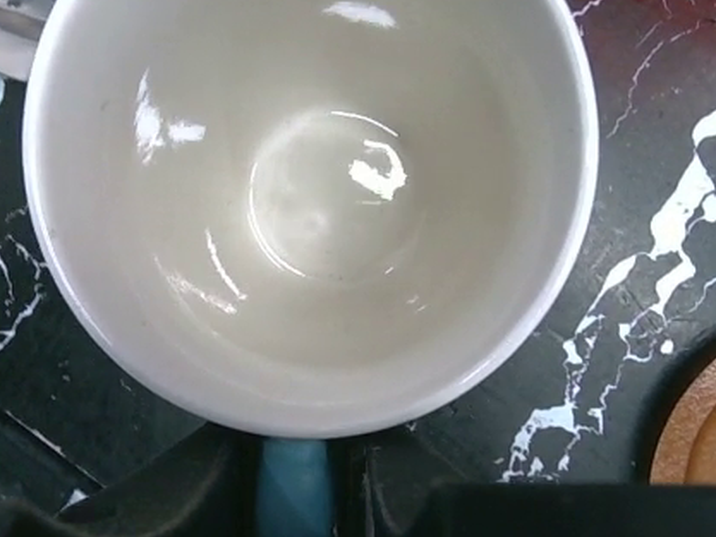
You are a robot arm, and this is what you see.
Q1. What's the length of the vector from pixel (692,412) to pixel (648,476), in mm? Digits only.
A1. 25

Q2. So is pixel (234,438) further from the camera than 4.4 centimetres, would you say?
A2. yes

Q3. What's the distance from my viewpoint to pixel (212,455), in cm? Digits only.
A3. 9.3

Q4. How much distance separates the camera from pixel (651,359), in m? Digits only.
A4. 0.204

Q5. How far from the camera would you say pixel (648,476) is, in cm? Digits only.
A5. 20.5

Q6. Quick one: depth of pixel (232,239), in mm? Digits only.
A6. 126

